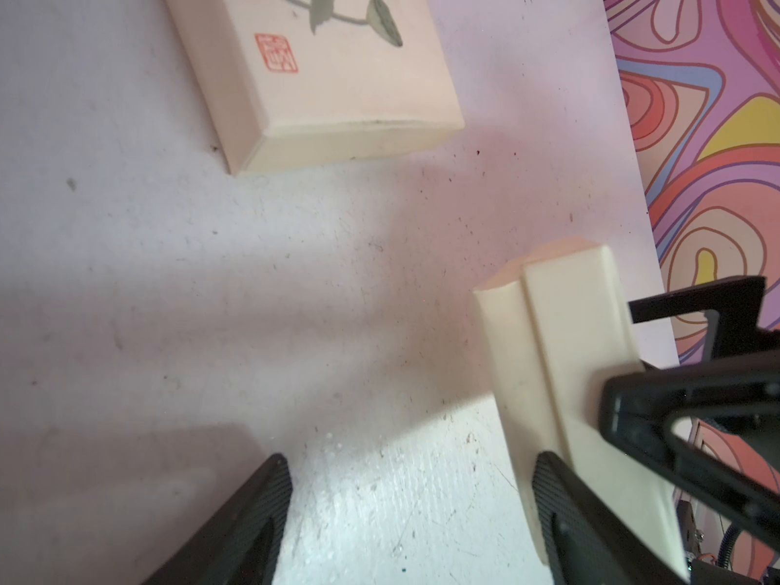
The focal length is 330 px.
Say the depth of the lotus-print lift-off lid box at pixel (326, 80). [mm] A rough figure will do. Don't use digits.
ninety-one millimetres

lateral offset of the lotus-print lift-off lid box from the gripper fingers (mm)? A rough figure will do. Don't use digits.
left twenty-four millimetres

